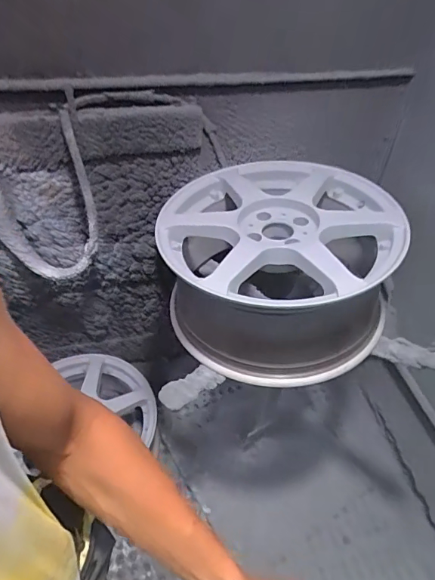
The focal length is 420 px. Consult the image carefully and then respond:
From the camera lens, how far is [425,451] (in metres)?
1.32

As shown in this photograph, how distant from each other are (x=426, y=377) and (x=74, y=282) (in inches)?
42.66

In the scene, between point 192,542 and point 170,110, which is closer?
point 192,542

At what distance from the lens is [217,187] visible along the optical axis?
0.90 metres

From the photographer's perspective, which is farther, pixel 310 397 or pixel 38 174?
pixel 310 397

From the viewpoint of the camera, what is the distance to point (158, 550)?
40.7 cm

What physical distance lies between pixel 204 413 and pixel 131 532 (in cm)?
116.2

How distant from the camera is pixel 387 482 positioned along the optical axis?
1377 millimetres

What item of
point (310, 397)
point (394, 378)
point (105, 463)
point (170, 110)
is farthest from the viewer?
point (310, 397)

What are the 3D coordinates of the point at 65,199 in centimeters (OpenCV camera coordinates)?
(-36.8, -21.8, 102.0)

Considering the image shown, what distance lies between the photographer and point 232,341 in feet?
2.52

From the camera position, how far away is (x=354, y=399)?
4.849 ft

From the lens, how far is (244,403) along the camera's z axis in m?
1.53

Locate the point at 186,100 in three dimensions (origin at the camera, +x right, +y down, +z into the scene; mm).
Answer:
(-72, -434, 968)

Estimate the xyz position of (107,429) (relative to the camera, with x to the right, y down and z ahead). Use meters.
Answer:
(-0.099, 0.126, 0.380)

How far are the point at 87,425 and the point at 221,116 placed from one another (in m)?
0.88

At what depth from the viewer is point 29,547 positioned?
29.6cm

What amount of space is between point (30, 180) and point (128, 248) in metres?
0.30

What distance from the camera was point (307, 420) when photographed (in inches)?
59.10

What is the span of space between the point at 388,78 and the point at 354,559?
1.39m

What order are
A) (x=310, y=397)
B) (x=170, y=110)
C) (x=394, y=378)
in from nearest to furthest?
(x=170, y=110) → (x=394, y=378) → (x=310, y=397)

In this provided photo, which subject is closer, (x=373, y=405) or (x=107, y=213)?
(x=107, y=213)

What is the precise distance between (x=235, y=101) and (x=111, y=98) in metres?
0.29
